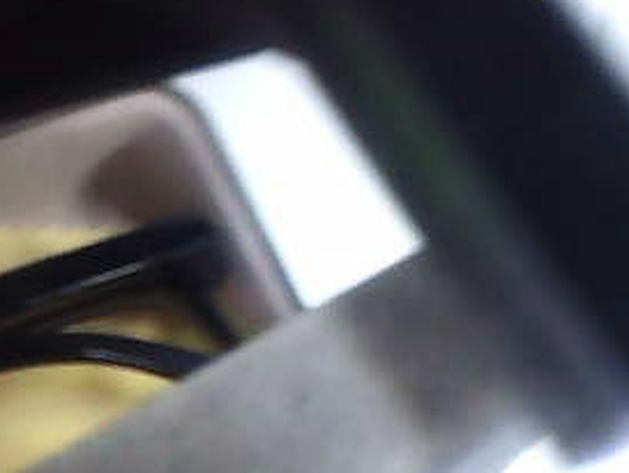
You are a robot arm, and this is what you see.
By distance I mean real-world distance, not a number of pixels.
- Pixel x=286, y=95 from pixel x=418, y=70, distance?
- 11.5 centimeters
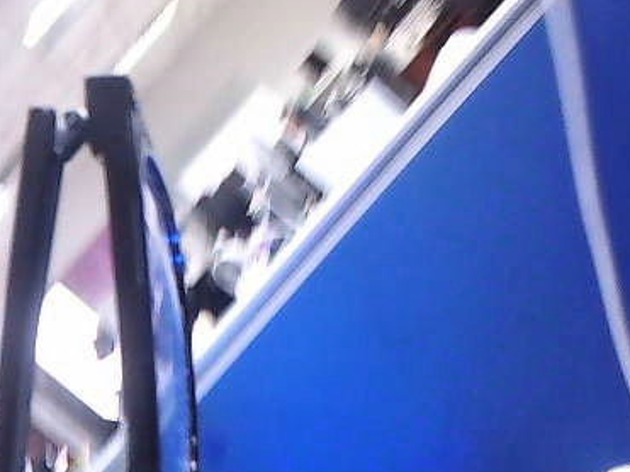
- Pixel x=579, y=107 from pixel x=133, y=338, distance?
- 49.8 centimeters
